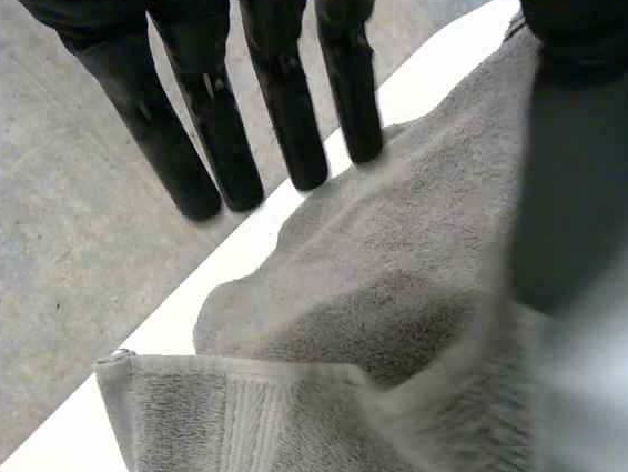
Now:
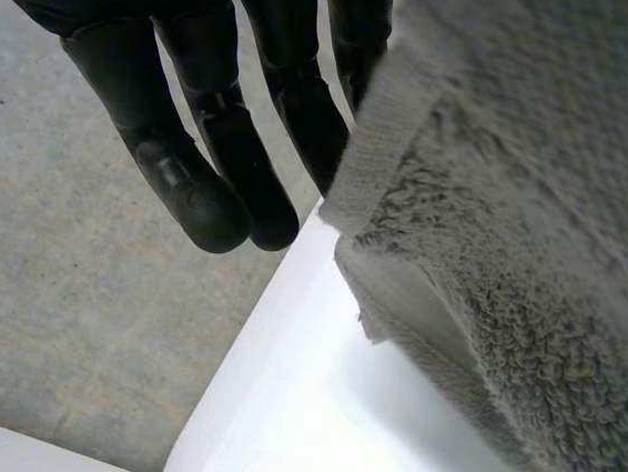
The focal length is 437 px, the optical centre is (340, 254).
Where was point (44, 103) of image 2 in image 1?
out of view
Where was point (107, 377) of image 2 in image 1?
out of view
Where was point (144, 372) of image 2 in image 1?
out of view
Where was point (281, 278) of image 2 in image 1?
[90, 384]
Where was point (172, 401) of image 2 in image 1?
out of view
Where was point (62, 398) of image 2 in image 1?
out of view
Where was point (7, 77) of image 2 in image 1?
out of view
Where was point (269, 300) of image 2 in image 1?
[70, 405]
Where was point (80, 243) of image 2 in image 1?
out of view
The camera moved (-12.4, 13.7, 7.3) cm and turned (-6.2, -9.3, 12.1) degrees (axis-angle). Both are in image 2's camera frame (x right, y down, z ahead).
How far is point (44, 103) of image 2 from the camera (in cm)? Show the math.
Match in image 1: out of view, so can't triangulate
Depth ≈ 50.1 cm
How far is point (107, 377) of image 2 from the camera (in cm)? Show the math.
Match in image 1: out of view, so can't triangulate
Depth ≈ 54.6 cm
